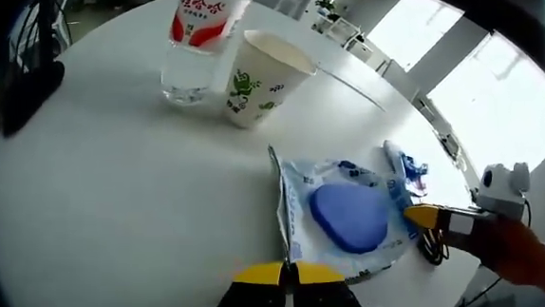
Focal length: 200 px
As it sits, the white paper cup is 79mm tall.
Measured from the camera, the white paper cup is 137mm away.
